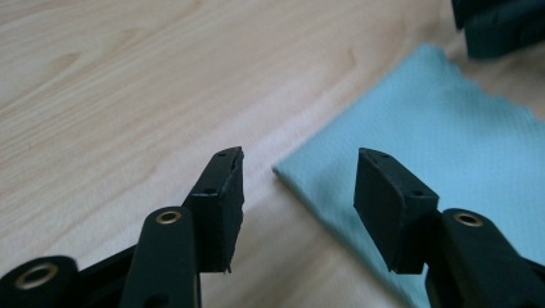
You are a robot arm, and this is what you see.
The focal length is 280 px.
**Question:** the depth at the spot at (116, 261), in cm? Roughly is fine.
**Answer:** about 6 cm

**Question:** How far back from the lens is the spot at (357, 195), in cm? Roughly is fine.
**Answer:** about 10 cm

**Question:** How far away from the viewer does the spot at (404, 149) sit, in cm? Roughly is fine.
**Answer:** about 14 cm

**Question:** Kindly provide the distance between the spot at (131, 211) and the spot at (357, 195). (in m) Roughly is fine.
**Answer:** about 0.09 m

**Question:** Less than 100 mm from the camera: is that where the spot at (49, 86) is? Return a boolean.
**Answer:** false

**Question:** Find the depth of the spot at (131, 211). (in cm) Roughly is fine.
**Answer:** about 12 cm

